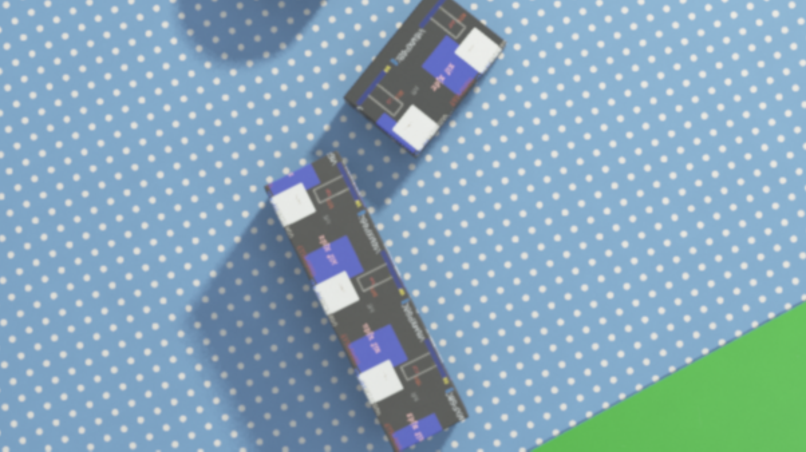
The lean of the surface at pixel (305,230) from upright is 90°.
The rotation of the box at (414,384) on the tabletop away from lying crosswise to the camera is 64°.
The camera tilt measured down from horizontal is 88°.
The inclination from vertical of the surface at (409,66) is 90°.
